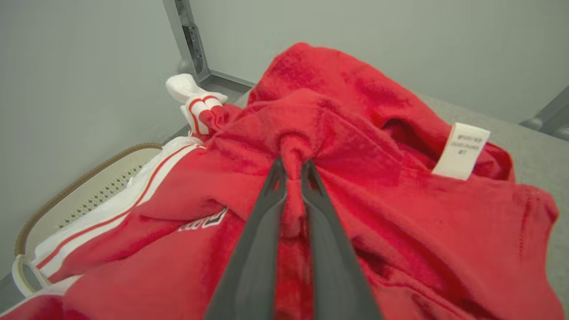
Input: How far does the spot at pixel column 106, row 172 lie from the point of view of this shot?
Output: ~44.5 cm
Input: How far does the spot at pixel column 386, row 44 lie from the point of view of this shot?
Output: ~48.3 cm
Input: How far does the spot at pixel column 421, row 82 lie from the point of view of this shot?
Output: ~50.4 cm
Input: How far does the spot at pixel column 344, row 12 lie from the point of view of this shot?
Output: ~47.8 cm
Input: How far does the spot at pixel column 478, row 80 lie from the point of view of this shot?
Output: ~44.8 cm
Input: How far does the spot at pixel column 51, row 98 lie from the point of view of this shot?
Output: ~32.8 cm
